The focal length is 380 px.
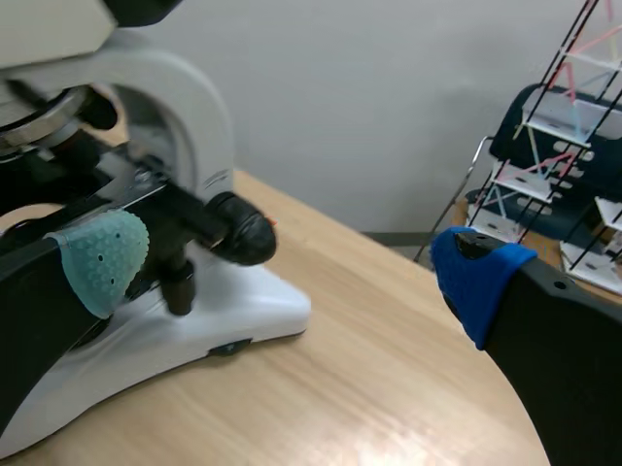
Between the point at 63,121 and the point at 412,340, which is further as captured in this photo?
the point at 412,340

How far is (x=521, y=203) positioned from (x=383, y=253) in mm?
891

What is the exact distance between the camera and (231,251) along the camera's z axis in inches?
11.96

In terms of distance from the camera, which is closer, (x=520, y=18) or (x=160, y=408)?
(x=160, y=408)

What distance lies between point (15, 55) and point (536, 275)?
0.681 feet

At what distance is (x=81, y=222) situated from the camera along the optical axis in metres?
0.214

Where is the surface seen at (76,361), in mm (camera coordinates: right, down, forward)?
(-176, 96, 275)

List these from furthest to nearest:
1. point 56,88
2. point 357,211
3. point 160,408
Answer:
point 357,211
point 160,408
point 56,88

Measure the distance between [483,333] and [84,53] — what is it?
20.8 centimetres

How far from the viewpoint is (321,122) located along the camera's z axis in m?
1.240

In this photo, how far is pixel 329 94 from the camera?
117.5 centimetres

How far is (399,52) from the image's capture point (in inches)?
44.44

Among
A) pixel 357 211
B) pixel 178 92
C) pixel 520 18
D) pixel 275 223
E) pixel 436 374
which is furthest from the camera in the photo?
pixel 357 211

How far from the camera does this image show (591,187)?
3.655 feet

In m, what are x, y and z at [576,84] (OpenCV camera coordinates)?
(0.615, -0.347, 0.889)

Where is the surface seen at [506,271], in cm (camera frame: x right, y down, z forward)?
(4.4, 0.9, 8.7)

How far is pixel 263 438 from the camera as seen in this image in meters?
0.325

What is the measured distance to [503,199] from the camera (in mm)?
1179

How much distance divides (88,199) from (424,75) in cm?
117.0

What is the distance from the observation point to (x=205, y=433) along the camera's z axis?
0.319 metres

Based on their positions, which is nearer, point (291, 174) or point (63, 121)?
point (63, 121)

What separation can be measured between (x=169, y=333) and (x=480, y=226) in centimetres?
100.4

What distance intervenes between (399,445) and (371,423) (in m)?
0.030
